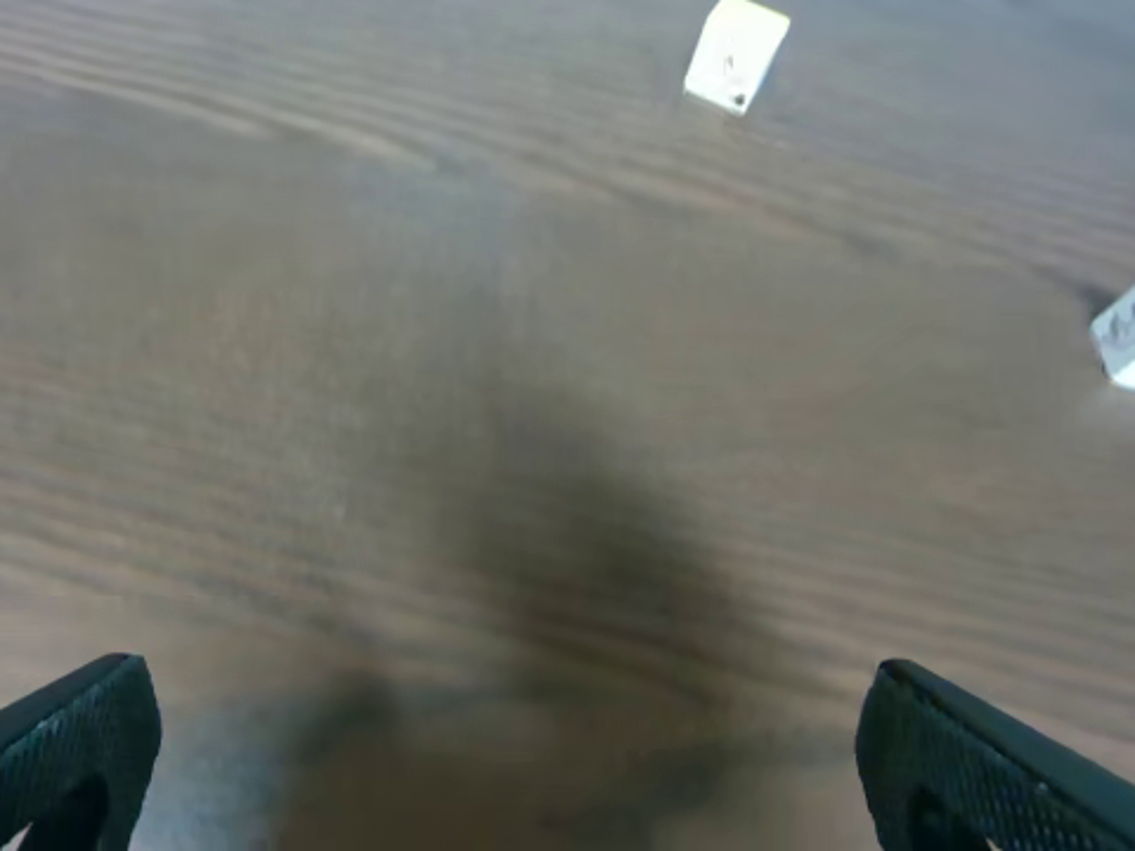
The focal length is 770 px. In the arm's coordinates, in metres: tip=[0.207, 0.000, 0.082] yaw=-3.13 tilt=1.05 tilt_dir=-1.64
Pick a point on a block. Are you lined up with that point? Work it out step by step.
Block: pixel (736, 34)
Where the gripper would land, going straight down: (435, 804)
Error right in the picture ≈ 0.105 m
Error up in the picture ≈ 0.284 m
Picture right, in the arm's axes = (cos(yaw), sin(yaw)) = (cos(-3.13), sin(-3.13)) = (-1.000, -0.012)
Picture up, in the arm's axes = (-sin(yaw), cos(yaw)) = (0.012, -1.000)
Move = error right × picture right + error up × picture up = 0.105 × (-1.000, -0.012) + 0.284 × (0.012, -1.000) = (-0.102, -0.285) m
Goal = tip + move = (0.207, 0.000) + (-0.102, -0.285) = (0.105, -0.285) m
Distance to move = √((-0.102)² + (-0.285)²) = 0.303 m
Lined up (within 0.02 m)? 0.303 ≥ 0.02, so no
